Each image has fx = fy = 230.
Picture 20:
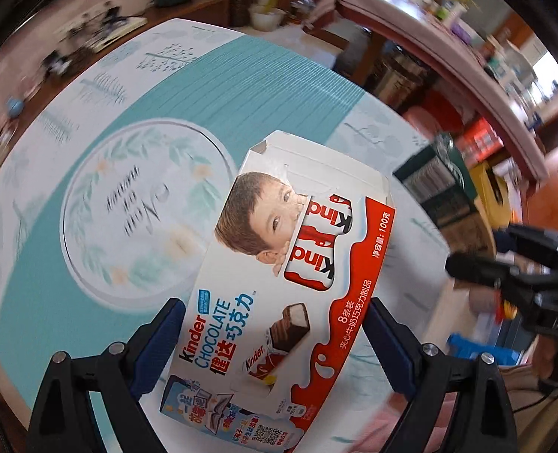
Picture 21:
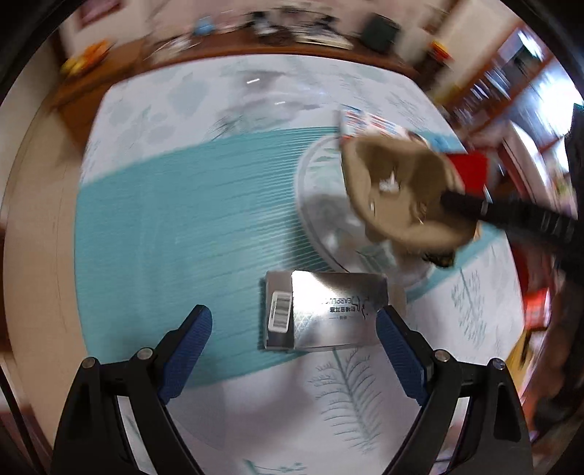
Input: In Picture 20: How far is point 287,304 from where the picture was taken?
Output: About 9.0 cm
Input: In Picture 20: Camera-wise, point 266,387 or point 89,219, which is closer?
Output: Point 266,387
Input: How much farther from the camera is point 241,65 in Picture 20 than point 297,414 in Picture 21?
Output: 4.9 cm
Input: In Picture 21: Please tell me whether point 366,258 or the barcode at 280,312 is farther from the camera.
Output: Point 366,258
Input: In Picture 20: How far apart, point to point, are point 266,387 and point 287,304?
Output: About 4.1 cm
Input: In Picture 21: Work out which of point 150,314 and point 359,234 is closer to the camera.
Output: Point 150,314
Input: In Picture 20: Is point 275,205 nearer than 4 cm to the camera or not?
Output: No
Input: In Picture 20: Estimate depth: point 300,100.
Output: About 19.5 cm
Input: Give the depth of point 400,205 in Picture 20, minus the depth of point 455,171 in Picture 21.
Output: 4.8 cm
